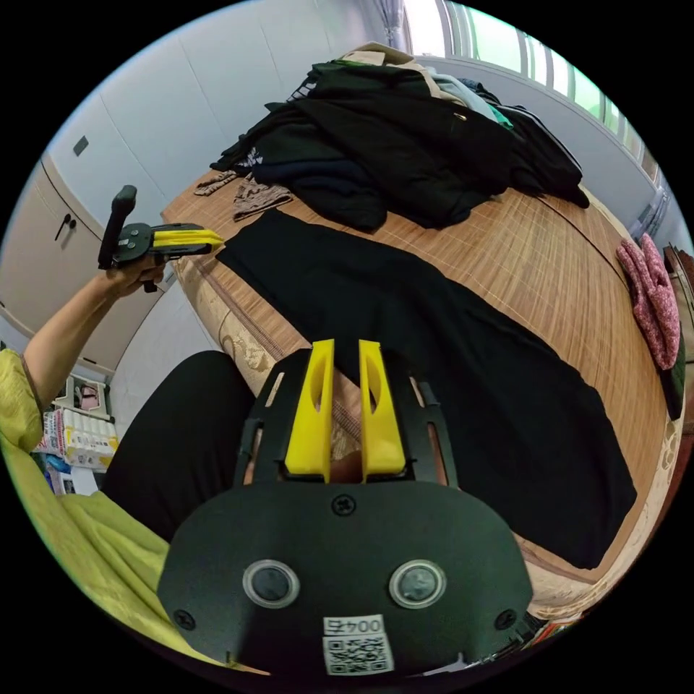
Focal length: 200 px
How far does the point at 338,177 lie from the point of view of this shot? [millimetres]
Answer:
~374mm
does the point at 476,488 exceed 100mm in distance from the camera
Return a boolean.
Answer:
true
How far do you reckon the point at 304,238 is from the point at 314,200? [millimetres]
Answer:
~129mm
Which of the point at 524,322 and the point at 311,242 is at the greater distance from the camera?
Answer:
the point at 311,242
whats closer to the camera the point at 490,403 or the point at 314,200
Answer:
the point at 490,403
i need the depth for the point at 304,238
[millimetres]
Answer:
~379mm
The point at 311,242 to the point at 338,177, how far? [millimetres]
Answer:
~201mm
